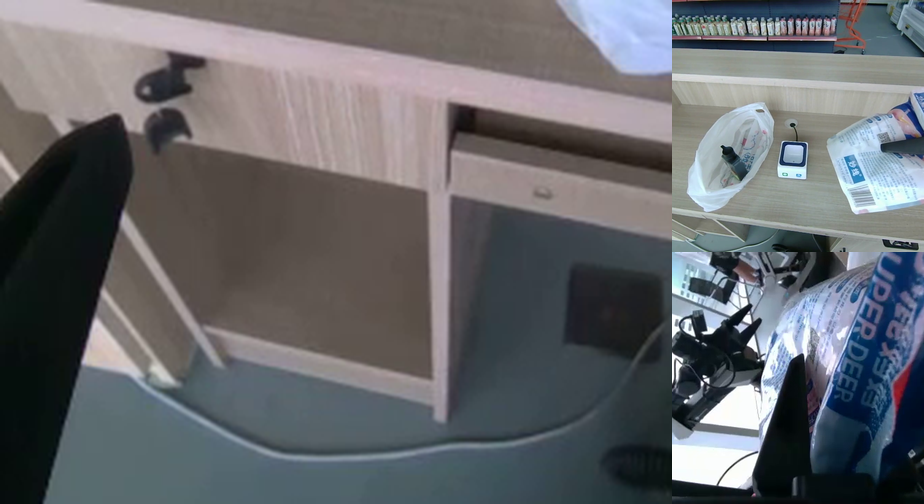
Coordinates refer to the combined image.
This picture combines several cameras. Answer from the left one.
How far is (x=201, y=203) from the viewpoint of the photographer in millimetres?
903

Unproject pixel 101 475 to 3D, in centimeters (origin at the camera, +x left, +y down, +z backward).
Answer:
(27.5, 26.4, -108.0)

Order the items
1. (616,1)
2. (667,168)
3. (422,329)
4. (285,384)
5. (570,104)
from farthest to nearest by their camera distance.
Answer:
(285,384) > (422,329) > (667,168) > (570,104) > (616,1)

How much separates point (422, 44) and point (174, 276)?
0.531 m

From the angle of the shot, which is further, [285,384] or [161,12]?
[285,384]

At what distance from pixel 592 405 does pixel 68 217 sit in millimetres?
1010

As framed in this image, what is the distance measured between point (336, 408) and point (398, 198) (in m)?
0.265

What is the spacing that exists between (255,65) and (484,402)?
683 millimetres

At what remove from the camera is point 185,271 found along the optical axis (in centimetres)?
91.1

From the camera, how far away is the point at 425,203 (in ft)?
3.450

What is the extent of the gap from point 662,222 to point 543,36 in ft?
0.552

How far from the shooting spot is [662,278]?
3.599ft

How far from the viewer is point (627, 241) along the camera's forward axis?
44.65 inches

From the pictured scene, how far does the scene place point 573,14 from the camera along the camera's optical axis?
38.1 cm

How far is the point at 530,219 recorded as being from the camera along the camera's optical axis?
3.806ft

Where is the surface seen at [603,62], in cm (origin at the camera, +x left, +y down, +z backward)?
(-12.5, -8.8, -39.6)

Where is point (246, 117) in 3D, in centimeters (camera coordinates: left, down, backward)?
(5.2, -8.0, -52.2)

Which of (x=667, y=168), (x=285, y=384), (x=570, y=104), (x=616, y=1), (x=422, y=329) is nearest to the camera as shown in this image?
(x=616, y=1)

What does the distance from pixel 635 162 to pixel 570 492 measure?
2.017 feet

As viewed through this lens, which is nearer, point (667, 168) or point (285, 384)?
point (667, 168)

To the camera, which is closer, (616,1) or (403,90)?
(616,1)

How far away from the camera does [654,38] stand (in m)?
0.357

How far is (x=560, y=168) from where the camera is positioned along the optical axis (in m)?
0.490
